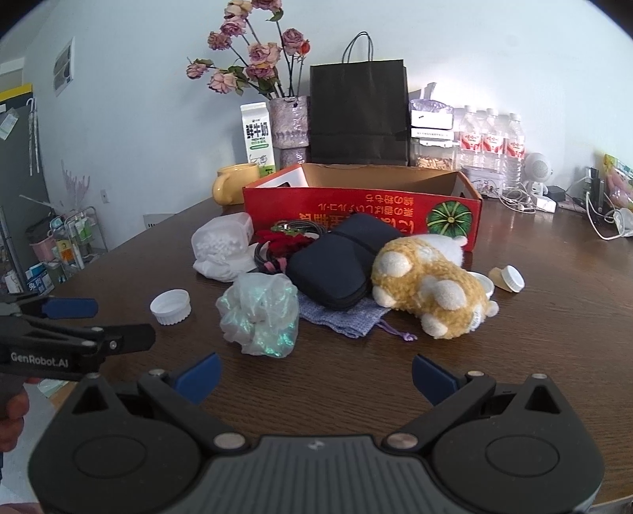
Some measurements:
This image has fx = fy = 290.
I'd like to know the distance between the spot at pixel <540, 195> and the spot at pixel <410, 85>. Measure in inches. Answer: 18.3 inches
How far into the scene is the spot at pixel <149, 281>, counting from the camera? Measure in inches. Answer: 13.3 inches
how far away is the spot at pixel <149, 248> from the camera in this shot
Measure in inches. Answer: 17.3 inches
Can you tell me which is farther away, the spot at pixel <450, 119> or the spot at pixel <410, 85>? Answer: the spot at pixel <410, 85>
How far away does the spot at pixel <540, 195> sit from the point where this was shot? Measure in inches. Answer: 23.7 inches
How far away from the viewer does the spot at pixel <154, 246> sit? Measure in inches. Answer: 17.4 inches
